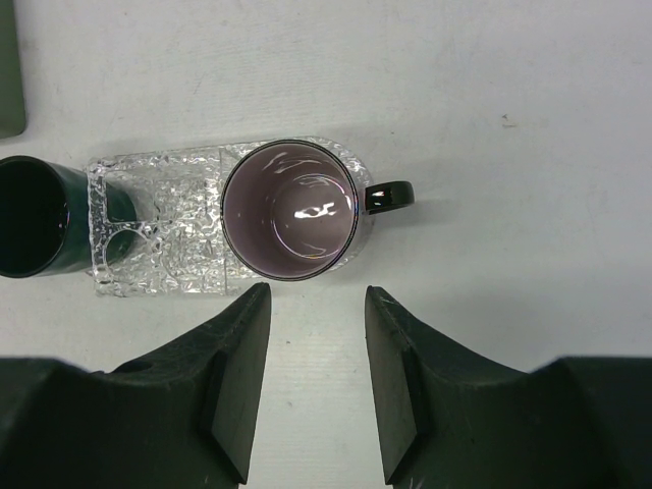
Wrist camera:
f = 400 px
### How far left or right of the fingertips is the green box at (16, 97)? Reply in plain English.
Roughly 28.8 centimeters left.

### Teleop check — nudging the hand 15 centimeters forward, would it still be short of the green box at (16, 97)? (yes/no)
yes

